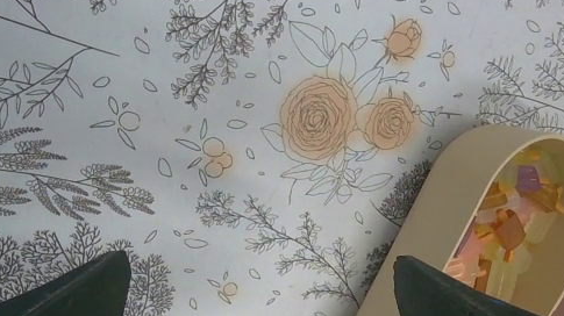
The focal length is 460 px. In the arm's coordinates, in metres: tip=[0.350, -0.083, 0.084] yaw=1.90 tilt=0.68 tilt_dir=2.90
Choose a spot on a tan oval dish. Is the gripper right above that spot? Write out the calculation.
Tan oval dish: at (461, 178)
Where the gripper would land: (203, 208)
Gap right in the picture ≈ 0.117 m
Gap up in the picture ≈ 0.011 m
Picture right, in the arm's axes = (cos(yaw), sin(yaw)) = (cos(1.90), sin(1.90)) = (-0.323, 0.946)
Picture up, in the arm's axes = (-sin(yaw), cos(yaw)) = (-0.946, -0.323)
Move = gap right * picture right + gap up * picture up = 0.117 * (-0.323, 0.946) + 0.011 * (-0.946, -0.323) = (-0.048, 0.107) m
Target = tip + move = (0.350, -0.083) + (-0.048, 0.107) = (0.302, 0.024) m
Distance to move = sqrt((-0.048)^2 + 0.107^2) = 0.117 m
Lined up (within 0.02 m)? 0.117 >= 0.02, so no
